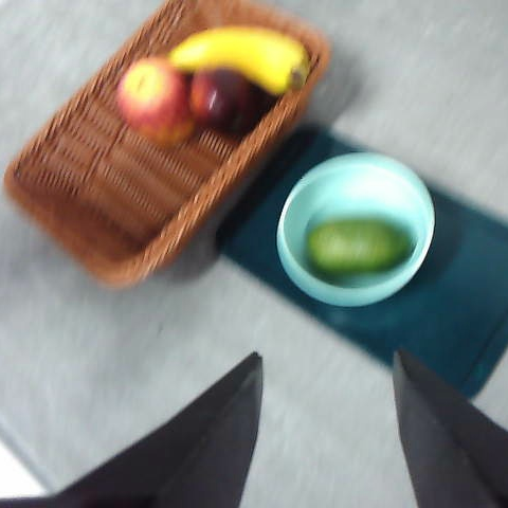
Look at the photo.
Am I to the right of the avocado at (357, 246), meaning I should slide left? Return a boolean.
false
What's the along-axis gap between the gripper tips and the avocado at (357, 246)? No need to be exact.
24 centimetres
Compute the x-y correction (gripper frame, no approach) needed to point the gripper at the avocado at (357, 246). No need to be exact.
right: 2 centimetres / down: 6 centimetres
